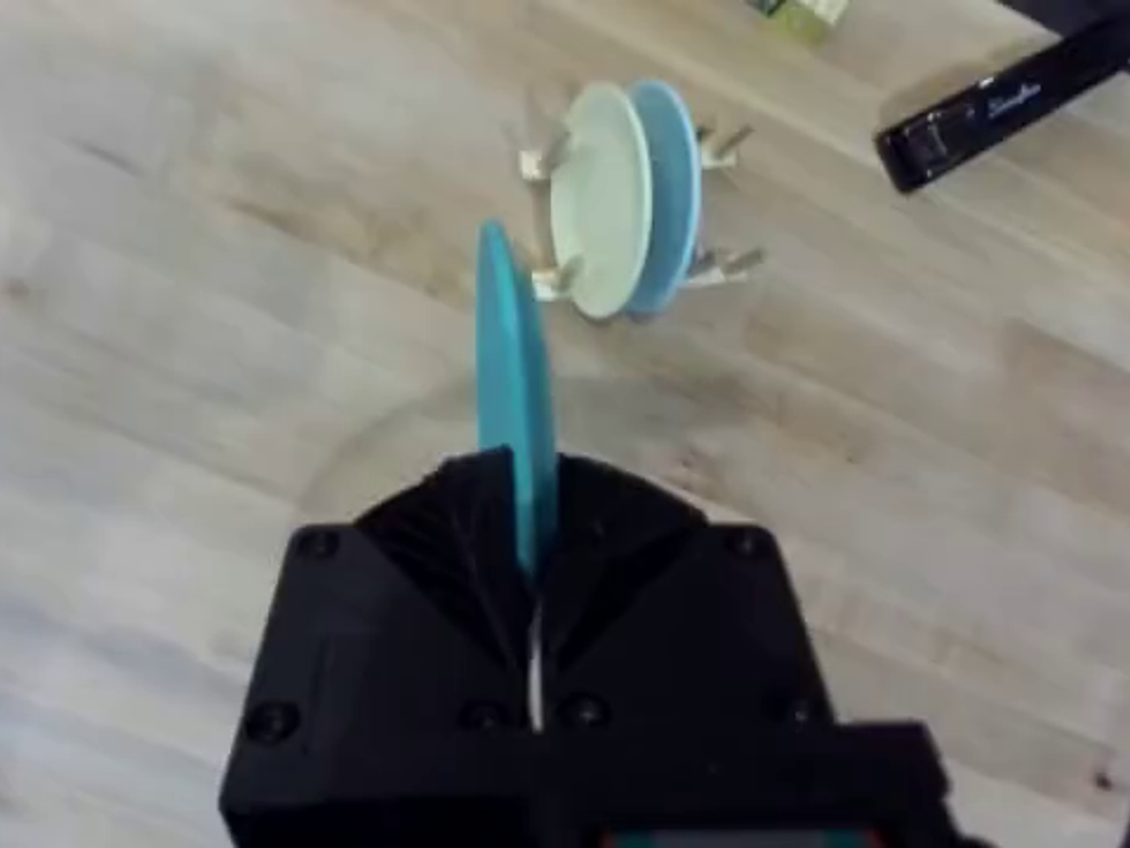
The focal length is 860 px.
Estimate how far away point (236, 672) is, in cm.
46.6
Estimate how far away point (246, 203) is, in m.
0.466
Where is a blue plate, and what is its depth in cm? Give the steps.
Location: (662, 109)
Endpoints: (662, 310), (667, 86)
Span in pixels = √((667 - 662)² + (310 - 86)²) = 224 px
Physical span ≈ 10.4 cm
Distance = focal length × physical span / span in pixels = 860 × 10.4 / 224 = 39.9 cm
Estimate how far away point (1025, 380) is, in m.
0.544
